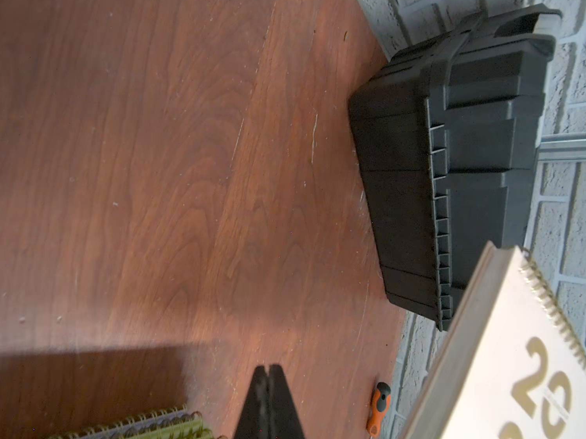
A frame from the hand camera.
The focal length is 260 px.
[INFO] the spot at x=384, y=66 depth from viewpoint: 15.7 in
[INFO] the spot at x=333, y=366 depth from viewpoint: 16.5 in
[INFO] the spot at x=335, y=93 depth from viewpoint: 13.1 in
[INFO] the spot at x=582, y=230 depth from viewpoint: 22.5 in
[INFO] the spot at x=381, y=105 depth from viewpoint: 12.8 in
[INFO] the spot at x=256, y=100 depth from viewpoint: 9.5 in
